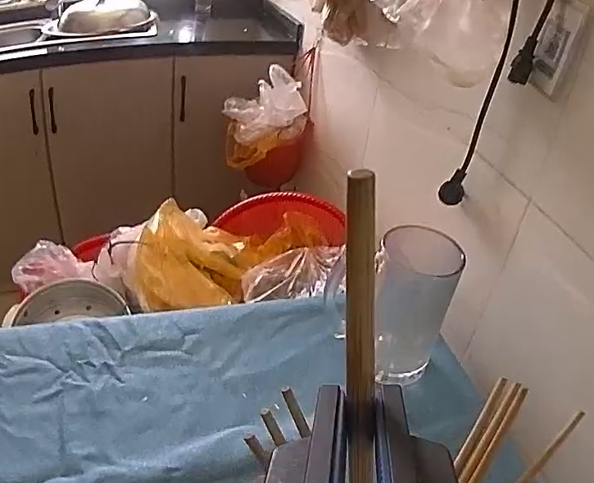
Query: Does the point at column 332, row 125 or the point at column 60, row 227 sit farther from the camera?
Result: the point at column 60, row 227
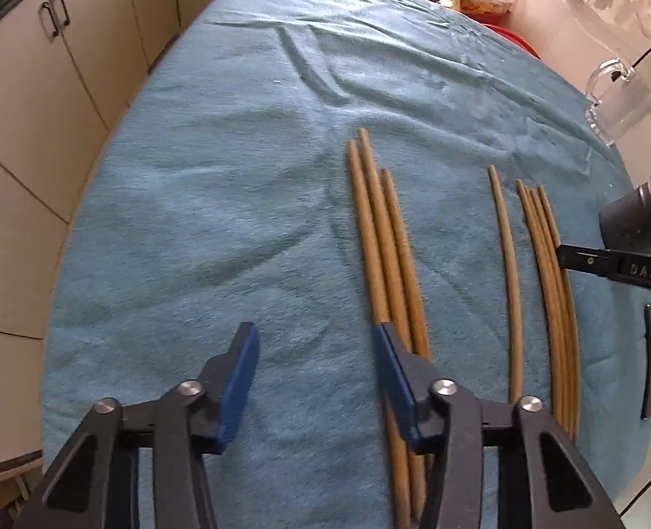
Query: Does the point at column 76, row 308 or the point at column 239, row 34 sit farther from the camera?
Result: the point at column 239, row 34
